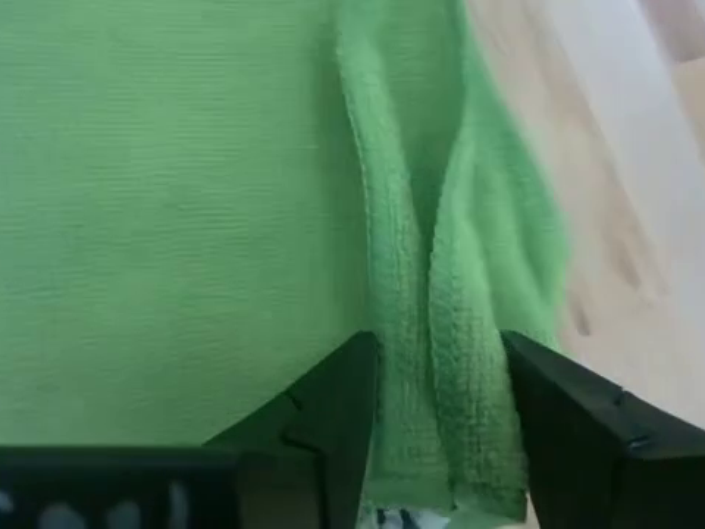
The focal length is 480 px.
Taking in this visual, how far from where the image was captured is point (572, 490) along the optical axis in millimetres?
68

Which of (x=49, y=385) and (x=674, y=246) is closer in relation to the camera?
(x=49, y=385)

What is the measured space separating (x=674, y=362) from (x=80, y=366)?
0.591 feet

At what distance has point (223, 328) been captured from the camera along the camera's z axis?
12.5cm

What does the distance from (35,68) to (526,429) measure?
0.466 ft

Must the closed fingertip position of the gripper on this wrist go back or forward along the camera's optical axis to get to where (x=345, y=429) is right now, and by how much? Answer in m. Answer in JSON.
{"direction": "back", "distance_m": 0.037}

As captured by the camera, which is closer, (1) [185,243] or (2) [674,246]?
(1) [185,243]

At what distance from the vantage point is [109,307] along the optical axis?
0.121 m

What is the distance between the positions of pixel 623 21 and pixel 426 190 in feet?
0.386

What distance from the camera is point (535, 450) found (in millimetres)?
81

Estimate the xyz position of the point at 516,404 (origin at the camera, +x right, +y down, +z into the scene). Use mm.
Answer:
(32, 27, 90)

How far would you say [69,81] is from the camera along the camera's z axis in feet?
0.413

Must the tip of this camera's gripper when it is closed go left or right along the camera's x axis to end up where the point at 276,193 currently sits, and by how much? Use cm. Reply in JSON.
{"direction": "left", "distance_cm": 3.9}

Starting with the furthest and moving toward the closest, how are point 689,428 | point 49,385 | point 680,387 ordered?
1. point 680,387
2. point 49,385
3. point 689,428

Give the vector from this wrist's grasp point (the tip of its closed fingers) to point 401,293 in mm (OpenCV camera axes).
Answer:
(-7, -12, 3)

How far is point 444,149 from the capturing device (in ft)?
0.450

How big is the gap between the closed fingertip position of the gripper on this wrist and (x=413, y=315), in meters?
0.009

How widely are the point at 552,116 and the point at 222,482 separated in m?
0.161

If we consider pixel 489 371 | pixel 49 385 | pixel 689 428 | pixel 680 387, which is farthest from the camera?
pixel 680 387

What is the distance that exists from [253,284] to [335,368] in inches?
2.06

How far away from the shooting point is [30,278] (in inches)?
4.66

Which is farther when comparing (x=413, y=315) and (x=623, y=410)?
(x=413, y=315)

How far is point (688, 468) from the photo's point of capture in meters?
0.045

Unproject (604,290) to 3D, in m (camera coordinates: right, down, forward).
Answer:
(0.084, 0.009, 0.153)

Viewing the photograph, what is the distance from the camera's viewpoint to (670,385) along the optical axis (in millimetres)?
153

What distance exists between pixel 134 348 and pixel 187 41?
0.083m

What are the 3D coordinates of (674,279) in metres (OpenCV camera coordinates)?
(0.115, 0.005, 0.160)
